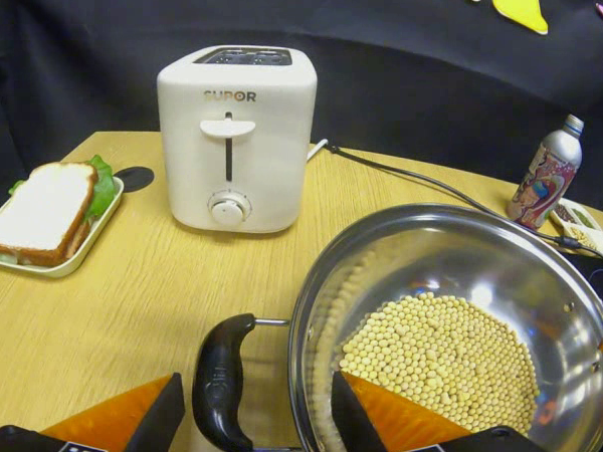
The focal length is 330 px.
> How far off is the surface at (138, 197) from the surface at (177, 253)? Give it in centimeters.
About 10.6 centimeters apart.
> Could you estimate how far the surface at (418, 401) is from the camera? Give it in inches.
I'd estimate 6.8 inches.
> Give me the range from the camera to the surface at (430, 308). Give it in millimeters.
Looks like 238 millimeters.
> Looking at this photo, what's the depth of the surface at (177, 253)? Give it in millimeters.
252 millimeters.
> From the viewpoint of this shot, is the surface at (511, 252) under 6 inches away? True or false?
false
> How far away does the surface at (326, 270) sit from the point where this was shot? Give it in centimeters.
Depth: 17.1 centimeters.
